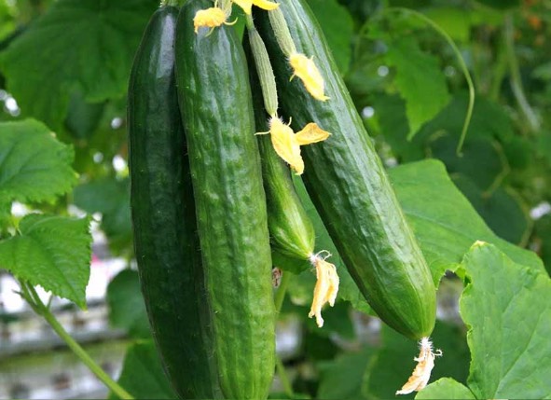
distance from camera to the green leaf located at (445, 217) in m? Tell me briefly. -> Depth: 0.840 meters.
